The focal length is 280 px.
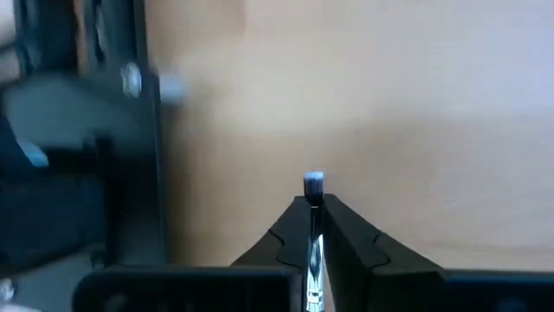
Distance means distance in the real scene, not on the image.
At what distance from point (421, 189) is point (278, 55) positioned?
0.08 meters

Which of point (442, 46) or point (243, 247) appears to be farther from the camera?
point (243, 247)

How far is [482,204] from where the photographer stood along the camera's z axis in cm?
9.5

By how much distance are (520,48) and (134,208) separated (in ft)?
0.52

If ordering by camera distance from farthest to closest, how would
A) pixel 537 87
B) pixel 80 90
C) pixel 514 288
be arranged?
pixel 80 90
pixel 537 87
pixel 514 288

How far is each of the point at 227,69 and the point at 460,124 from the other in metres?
0.10

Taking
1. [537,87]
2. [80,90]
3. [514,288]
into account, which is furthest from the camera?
[80,90]

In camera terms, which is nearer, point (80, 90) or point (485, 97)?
point (485, 97)

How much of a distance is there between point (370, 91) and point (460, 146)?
37 mm

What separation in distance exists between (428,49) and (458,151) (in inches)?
1.48

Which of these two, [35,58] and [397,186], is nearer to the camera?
[397,186]

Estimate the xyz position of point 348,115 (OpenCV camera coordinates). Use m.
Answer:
(0.027, -0.017, 0.110)

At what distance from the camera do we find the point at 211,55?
0.13m

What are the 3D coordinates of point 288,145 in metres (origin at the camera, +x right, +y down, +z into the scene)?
(0.004, -0.006, 0.120)

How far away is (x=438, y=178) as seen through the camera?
0.328 ft

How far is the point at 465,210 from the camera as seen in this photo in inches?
3.83

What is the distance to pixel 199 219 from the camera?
0.453 ft

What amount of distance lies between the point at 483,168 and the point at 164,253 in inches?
5.22

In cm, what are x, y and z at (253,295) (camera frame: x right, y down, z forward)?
(-0.3, 1.7, 3.5)

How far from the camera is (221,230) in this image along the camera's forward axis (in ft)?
0.44

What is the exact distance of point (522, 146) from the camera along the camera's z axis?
91 mm

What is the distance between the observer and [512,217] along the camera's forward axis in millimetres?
93

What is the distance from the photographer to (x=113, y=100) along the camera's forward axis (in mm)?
125
